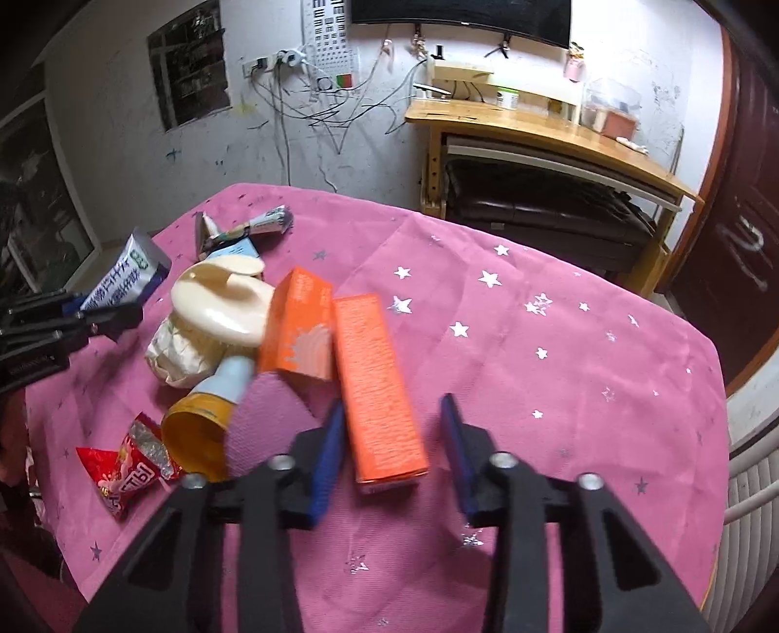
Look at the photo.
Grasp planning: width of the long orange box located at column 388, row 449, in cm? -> Just about 2.4 centimetres.
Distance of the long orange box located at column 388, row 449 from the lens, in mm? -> It's about 99 millimetres away.
